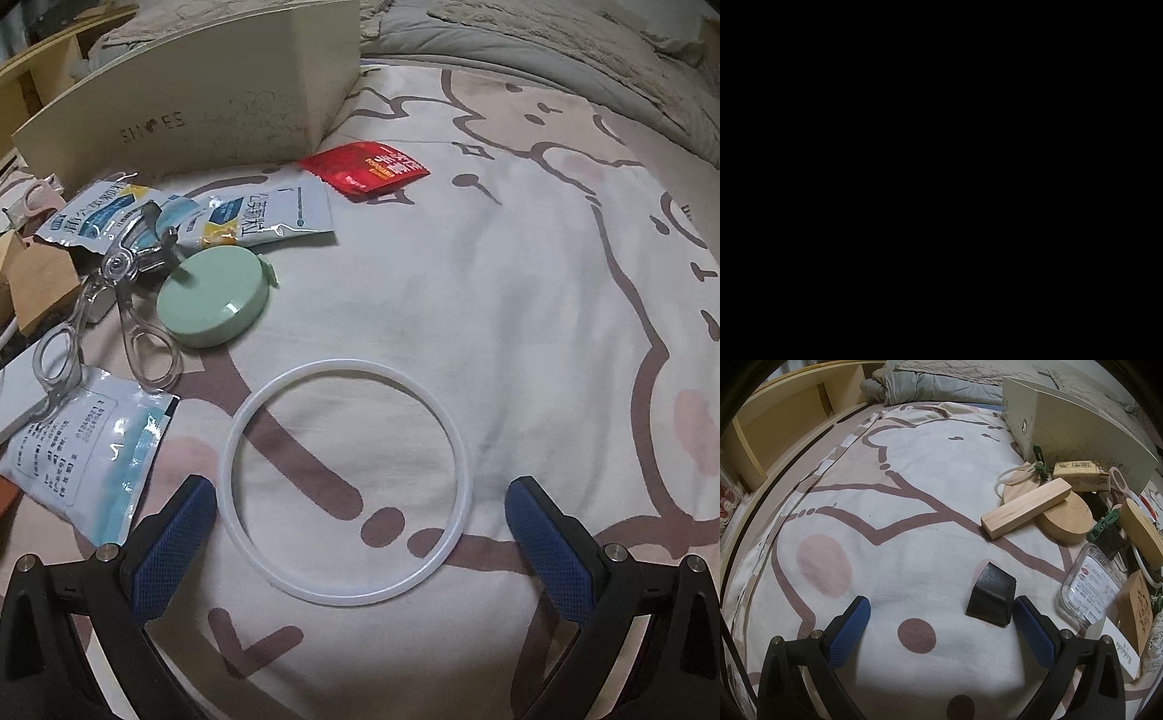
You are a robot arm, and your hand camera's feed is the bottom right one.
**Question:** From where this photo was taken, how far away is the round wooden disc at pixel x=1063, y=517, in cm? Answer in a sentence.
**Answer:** The depth of the round wooden disc at pixel x=1063, y=517 is 12.0cm.

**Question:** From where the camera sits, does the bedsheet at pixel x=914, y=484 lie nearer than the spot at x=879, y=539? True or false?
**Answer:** False.

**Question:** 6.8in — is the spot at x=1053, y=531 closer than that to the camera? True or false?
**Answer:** True.

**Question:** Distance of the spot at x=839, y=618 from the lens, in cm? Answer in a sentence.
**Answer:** The estimated depth of the spot at x=839, y=618 from the camera is 7.6cm.

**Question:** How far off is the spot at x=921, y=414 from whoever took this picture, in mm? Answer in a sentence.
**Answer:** The range from the camera to the spot at x=921, y=414 is 288mm.

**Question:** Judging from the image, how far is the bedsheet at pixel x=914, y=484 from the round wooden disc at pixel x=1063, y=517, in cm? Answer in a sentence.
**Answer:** The Euclidean distance from the bedsheet at pixel x=914, y=484 to the round wooden disc at pixel x=1063, y=517 measures 15.0cm.

